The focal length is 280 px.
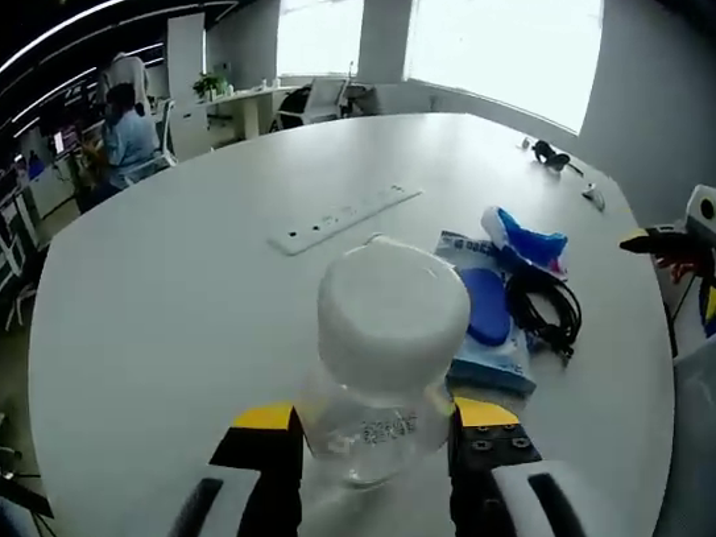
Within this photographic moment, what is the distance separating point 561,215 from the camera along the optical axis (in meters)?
0.508

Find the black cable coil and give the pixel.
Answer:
(543,313)

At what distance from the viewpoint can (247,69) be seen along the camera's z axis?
378.2 cm

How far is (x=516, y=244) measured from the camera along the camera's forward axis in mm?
333

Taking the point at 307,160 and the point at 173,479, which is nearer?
the point at 173,479

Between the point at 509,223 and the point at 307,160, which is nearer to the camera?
the point at 509,223

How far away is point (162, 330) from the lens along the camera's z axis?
24.1 cm

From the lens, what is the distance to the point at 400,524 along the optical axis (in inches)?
5.07

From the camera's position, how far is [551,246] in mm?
333

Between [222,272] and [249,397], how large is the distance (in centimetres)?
17.0

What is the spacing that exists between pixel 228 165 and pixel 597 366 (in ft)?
2.609

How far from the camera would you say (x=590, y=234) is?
46.3cm

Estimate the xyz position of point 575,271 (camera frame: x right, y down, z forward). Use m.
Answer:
(0.353, -0.002, 0.353)

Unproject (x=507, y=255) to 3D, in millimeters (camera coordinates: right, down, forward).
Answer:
(190, -19, 320)

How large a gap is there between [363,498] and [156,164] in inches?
78.24

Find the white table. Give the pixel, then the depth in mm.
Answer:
(181, 306), 267 mm

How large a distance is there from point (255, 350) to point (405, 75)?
294.3 cm

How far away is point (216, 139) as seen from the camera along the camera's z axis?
377.5cm

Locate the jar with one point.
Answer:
(385,358)

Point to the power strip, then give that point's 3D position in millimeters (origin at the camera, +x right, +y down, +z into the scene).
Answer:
(346, 217), at (-18, -77, 413)

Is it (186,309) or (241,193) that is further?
(241,193)
